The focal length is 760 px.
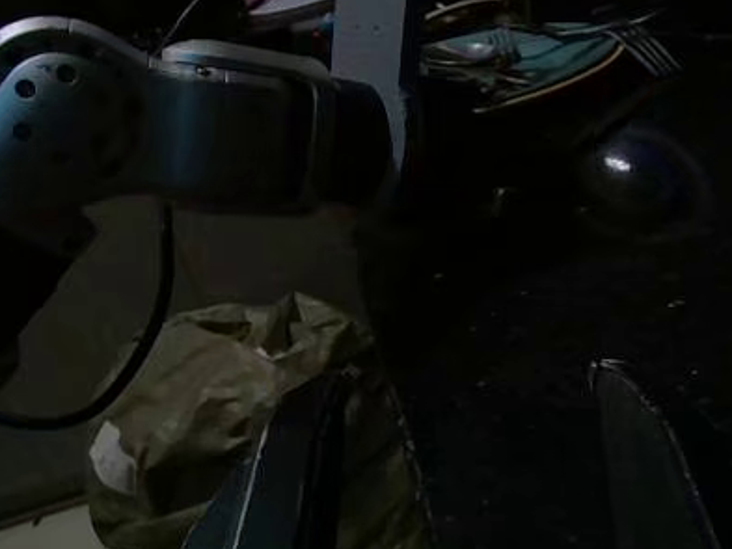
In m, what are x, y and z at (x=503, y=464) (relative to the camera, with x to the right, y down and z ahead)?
(0.037, 0.051, 0.198)

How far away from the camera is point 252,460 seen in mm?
85

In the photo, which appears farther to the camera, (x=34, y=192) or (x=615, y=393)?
(x=34, y=192)

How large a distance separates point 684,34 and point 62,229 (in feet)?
1.504

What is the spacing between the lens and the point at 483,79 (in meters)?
0.515

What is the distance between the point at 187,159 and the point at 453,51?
41.3 centimetres

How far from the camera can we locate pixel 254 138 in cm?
25.4

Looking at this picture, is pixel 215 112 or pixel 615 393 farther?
pixel 215 112

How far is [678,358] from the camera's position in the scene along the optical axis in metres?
0.218

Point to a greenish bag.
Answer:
[248, 404]

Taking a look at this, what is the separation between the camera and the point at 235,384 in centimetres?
122.9

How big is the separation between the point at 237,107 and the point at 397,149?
0.217 feet

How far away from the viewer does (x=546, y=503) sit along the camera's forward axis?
181mm

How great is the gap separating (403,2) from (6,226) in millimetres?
158

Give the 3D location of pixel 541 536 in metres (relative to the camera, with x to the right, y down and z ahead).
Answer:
(0.041, 0.062, 0.173)

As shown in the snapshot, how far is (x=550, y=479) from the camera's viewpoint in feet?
0.619

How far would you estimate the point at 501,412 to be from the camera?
219 millimetres

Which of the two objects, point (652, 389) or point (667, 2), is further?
point (667, 2)
